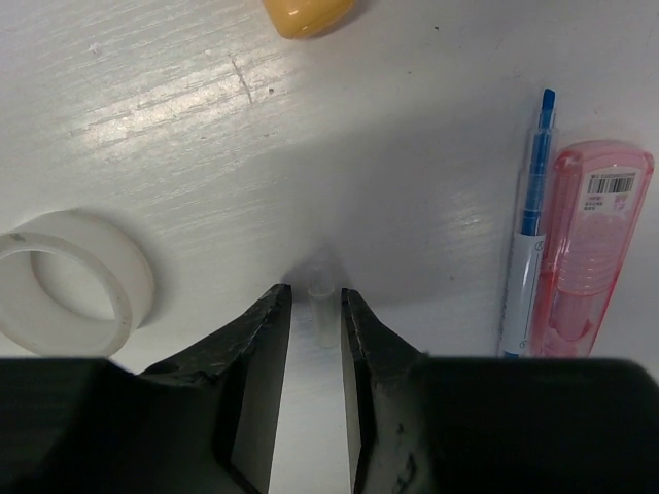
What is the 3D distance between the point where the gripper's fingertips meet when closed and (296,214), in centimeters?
3.1

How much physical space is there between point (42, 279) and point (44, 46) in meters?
0.081

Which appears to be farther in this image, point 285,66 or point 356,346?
point 285,66

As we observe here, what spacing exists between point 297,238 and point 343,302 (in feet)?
0.091

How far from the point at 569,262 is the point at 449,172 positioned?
5.0 cm

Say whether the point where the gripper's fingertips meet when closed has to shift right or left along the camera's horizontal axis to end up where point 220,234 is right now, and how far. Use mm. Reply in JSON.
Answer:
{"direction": "left", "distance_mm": 32}

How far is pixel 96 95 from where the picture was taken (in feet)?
0.404

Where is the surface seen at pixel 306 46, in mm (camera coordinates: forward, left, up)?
(117, 7, 60)

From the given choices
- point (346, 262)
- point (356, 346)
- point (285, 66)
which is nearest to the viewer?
point (356, 346)

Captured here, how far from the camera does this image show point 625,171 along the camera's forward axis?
119 mm

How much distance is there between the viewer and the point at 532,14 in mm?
113

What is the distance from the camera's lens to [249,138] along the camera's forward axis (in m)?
0.128

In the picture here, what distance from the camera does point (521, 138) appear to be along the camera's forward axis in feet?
0.417

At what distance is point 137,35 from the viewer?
0.116 meters

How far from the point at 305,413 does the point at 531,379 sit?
6.18 inches

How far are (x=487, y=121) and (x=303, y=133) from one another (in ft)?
0.189

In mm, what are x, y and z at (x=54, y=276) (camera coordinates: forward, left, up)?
(149, 102, -10)

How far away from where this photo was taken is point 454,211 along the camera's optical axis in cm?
13.7

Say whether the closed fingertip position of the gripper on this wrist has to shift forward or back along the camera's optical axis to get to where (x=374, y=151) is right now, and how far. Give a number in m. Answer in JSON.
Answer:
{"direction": "back", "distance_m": 0.020}

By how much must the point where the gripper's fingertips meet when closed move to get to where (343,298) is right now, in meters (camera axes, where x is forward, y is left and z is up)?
(-0.013, -0.011, 0.000)

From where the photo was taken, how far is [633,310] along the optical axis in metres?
0.153

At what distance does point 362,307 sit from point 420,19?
8.4 cm

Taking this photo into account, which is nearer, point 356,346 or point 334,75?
point 356,346

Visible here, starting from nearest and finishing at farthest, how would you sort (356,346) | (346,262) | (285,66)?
(356,346) → (285,66) → (346,262)

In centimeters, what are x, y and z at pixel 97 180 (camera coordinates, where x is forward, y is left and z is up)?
(13.4, 7.8, 2.3)

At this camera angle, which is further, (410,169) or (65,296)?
(65,296)

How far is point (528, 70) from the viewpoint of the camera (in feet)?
0.391
